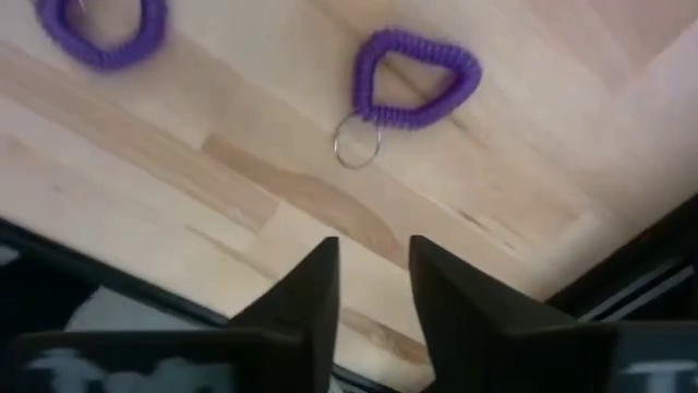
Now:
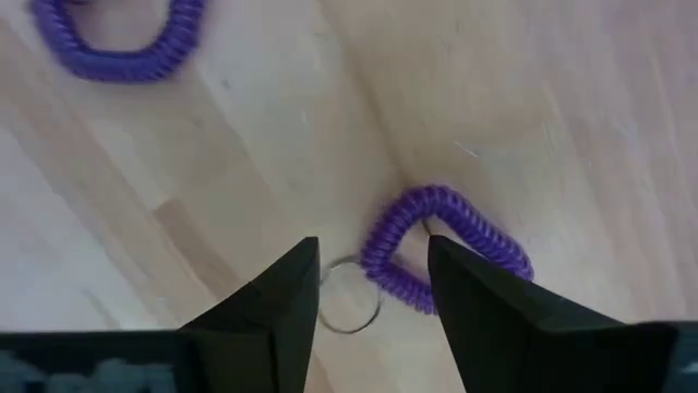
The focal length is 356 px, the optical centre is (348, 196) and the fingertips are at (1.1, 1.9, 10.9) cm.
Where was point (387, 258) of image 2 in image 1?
[371, 101]
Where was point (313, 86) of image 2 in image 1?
out of view
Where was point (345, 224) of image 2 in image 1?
[328, 88]
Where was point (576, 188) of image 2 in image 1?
out of view
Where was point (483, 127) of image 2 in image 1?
out of view
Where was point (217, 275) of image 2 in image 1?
[264, 173]
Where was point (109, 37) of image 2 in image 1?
[107, 31]
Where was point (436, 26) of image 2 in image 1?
out of view
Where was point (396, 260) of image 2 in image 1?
[378, 101]
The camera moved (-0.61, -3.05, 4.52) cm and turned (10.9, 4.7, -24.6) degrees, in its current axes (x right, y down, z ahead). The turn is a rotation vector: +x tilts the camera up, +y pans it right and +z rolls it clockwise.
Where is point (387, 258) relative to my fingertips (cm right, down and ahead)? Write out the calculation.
Match in image 1: (371, 101)
Lens distortion: small
Without the rotation = (371, 101) rotated by (-10.9, -4.7, 24.6) degrees = (364, 181)
Shift in y = 181 - 258 = -77 px
Pixels from centre = 181 - 196 = -15 px
Depth = (focal length * move down - pixels from centre * move ahead) / shift = (356 * (-3.05) - (-15) * 4.52) / (-77) = (-1085.8 - (-67.8)) / (-77) = -1018 / (-77) = 13.2 cm
Right of the camera = (x - centre x) * depth / focal length = (387 - 348) * 13.2 / 356 = 1.4 cm
Down from the camera = (y - centre y) * depth / focal length = (258 - 196) * 13.2 / 356 = 2.3 cm
From the fingertips = (right, down, depth) - fingertips = (1.4, 2.3, 13.2) - (1.1, 1.9, 10.9) = (0.3, 0.4, 2.3) cm
Between the fingers? no
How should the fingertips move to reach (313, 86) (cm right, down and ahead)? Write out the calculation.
Match in image 1: out of view, so can't triangulate
Depth ~ 11.5 cm
Right of the camera = (x - centre x) * depth / focal length = (313 - 348) * 11.5 / 356 = -1.1 cm
Down from the camera = (y - centre y) * depth / focal length = (86 - 196) * 11.5 / 356 = -3.6 cm
From the fingertips = (right, down, depth) - fingertips = (-1.1, -3.6, 11.5) - (1.1, 1.9, 10.9) = (-2.2, -5.5, 0.6) cm
Between the fingers? no
